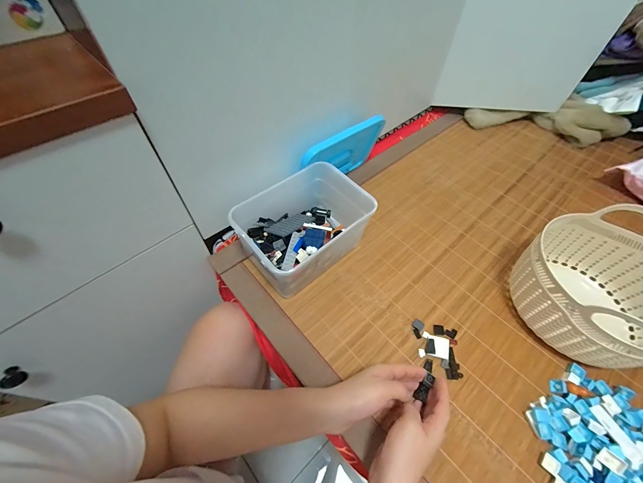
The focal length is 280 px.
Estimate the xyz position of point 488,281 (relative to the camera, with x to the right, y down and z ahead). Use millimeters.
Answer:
(314, 75, 523)

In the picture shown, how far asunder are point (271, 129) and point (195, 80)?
0.202 metres

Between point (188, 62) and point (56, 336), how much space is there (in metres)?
0.448

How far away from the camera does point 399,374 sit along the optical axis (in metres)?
0.379

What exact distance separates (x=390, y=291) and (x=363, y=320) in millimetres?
77

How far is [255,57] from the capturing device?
1.239ft

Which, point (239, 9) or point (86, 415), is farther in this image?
point (239, 9)

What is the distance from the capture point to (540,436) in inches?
14.76

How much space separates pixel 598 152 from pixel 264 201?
3.070 ft

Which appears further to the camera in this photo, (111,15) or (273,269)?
(273,269)

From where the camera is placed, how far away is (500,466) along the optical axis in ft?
1.179

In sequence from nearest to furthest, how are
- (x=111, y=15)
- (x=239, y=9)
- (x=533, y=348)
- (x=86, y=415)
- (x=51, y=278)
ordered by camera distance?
(x=111, y=15), (x=86, y=415), (x=239, y=9), (x=51, y=278), (x=533, y=348)

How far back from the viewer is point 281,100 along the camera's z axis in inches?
18.73

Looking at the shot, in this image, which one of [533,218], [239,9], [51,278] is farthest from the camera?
[533,218]

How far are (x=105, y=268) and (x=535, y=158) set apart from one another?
0.983m

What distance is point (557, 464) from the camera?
0.354 m

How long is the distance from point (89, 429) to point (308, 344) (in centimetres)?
27.1

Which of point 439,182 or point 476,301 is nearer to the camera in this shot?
point 476,301

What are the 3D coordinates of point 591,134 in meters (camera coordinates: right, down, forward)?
(0.735, -0.291, 0.756)

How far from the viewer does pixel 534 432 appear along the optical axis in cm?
38.0

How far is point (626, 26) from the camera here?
0.668m

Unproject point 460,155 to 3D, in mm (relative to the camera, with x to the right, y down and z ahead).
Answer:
(367, -227, 734)

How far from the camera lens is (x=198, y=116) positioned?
0.371 m
